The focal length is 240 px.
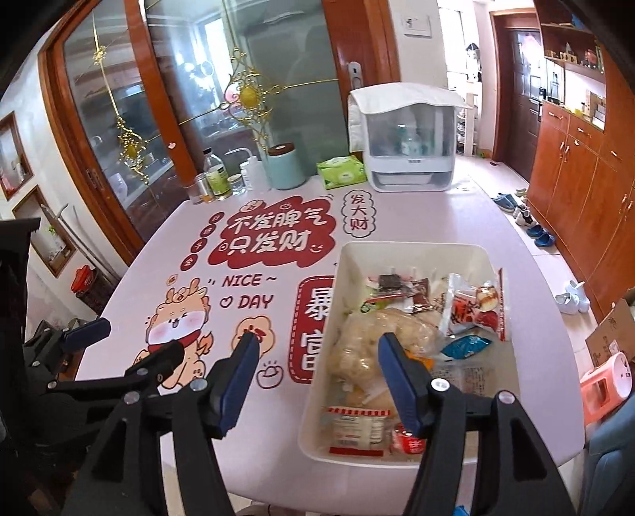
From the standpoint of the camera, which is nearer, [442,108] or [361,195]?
[442,108]

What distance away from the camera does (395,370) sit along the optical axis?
0.317 feet

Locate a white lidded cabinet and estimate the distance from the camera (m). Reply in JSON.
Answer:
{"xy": [409, 147], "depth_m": 0.526}

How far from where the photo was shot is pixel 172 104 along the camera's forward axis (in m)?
0.613

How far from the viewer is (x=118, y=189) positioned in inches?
45.12

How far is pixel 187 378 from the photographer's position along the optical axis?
0.352m

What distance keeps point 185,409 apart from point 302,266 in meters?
0.428

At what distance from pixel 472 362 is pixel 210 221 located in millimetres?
759

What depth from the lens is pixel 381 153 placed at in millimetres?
547

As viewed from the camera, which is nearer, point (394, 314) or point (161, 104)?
point (394, 314)

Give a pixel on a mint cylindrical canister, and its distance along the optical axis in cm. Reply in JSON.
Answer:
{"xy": [284, 167], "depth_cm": 68.7}

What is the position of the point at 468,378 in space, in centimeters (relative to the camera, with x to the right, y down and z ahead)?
(18.5, 12.9, 23.6)

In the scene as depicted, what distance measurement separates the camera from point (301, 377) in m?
0.333

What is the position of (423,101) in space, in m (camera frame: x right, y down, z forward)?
(0.244, -0.397, 0.420)

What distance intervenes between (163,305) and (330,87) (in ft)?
2.526

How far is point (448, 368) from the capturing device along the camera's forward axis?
258 millimetres

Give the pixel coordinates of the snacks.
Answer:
[373,339]

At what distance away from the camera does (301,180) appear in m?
0.742

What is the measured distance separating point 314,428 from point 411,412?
20.1 cm

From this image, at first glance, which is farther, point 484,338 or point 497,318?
point 484,338

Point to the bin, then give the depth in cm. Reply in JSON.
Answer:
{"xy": [417, 250], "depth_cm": 36.3}

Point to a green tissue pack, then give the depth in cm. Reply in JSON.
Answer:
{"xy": [341, 171], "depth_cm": 65.9}
